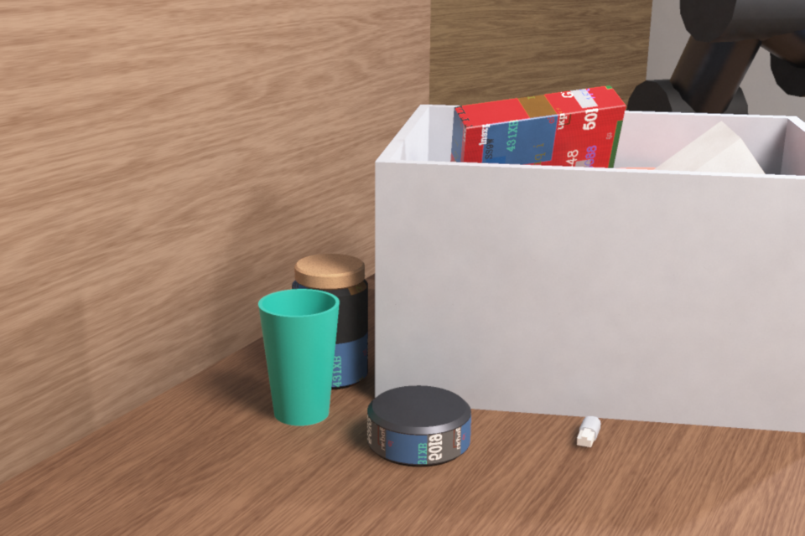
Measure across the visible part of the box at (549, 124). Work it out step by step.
Physical size ≈ 16.1 cm
Edge pixels: (453, 120), (620, 127)
Size in the image = √((620 − 453)² + (127 − 120)²) = 167 px
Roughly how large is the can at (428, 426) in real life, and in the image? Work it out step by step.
Physical size ≈ 8.2 cm
Edge pixels: (367, 426), (470, 426)
Size in the image = 470 − 367 = 103 px
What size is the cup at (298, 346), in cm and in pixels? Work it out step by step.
Physical size ≈ 11.7 cm
Edge pixels: (298, 289), (298, 425)
Size in the image = 425 − 289 = 136 px
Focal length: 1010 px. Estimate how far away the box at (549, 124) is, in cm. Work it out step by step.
Distance = focal length × physical size / size in the image = 1010 × 16.1 / 167 = 97.4 cm
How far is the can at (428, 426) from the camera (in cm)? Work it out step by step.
Distance = focal length × physical size / size in the image = 1010 × 8.2 / 103 = 80.4 cm
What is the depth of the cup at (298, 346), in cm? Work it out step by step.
Distance = focal length × physical size / size in the image = 1010 × 11.7 / 136 = 86.9 cm
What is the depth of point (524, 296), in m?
0.861
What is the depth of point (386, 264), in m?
0.870
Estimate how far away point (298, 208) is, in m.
1.651
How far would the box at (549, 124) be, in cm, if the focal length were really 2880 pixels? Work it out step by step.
Distance = focal length × physical size / size in the image = 2880 × 16.1 / 167 = 277.7 cm
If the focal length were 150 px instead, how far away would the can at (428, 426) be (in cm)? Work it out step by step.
Distance = focal length × physical size / size in the image = 150 × 8.2 / 103 = 11.9 cm
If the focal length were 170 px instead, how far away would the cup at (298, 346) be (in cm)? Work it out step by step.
Distance = focal length × physical size / size in the image = 170 × 11.7 / 136 = 14.6 cm
